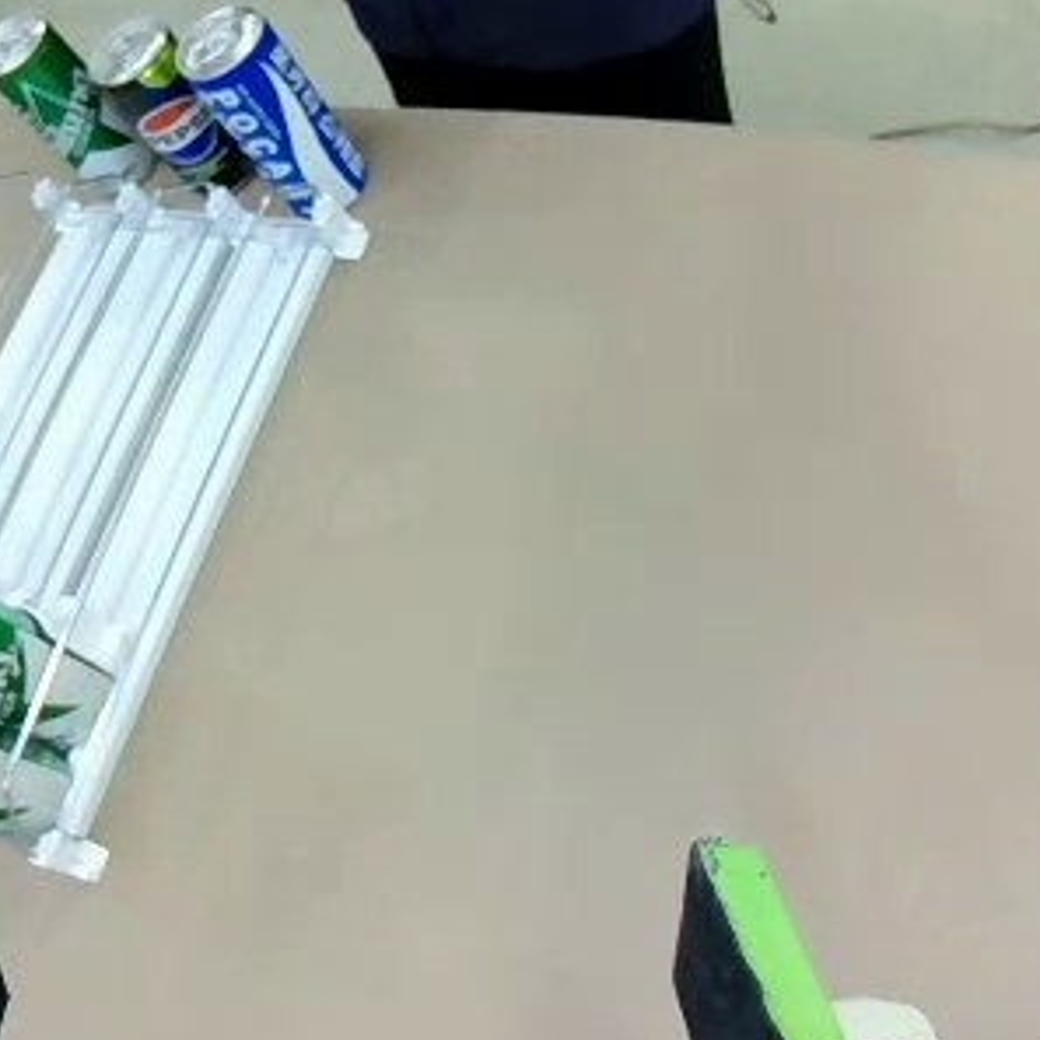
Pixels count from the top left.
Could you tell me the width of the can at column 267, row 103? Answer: 0.049 meters
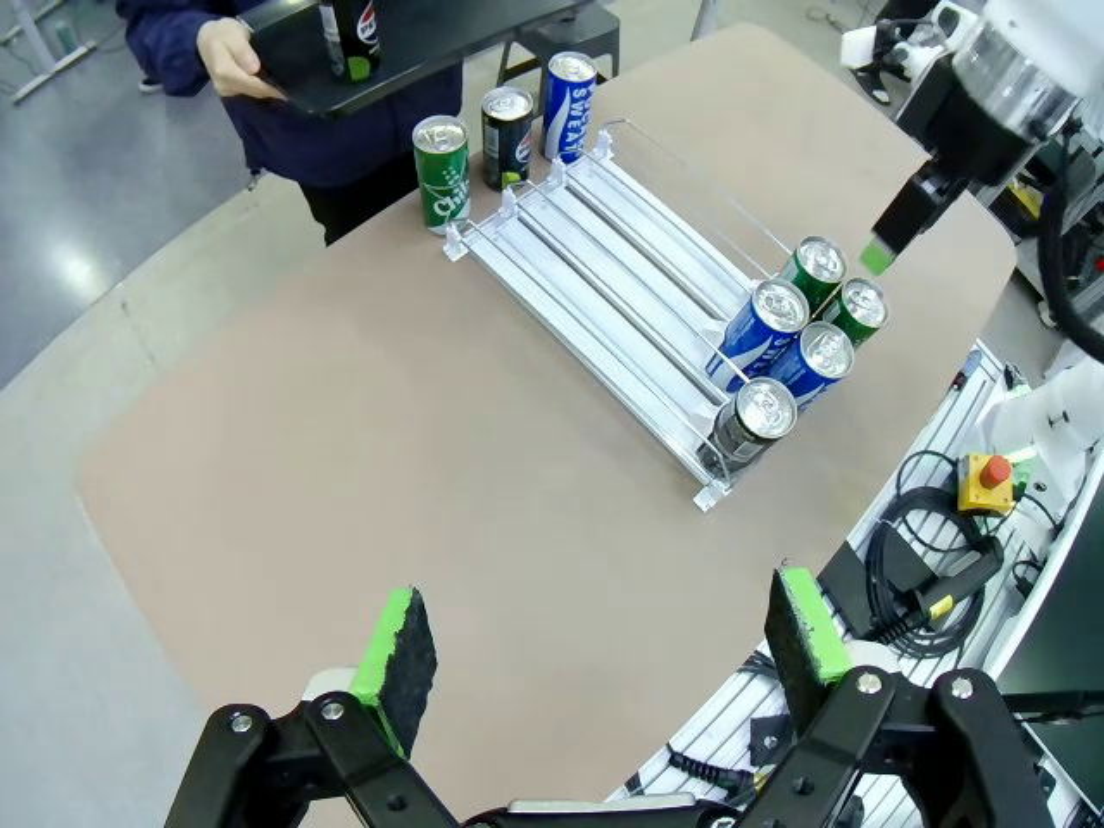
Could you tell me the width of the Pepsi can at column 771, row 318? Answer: 0.048 meters
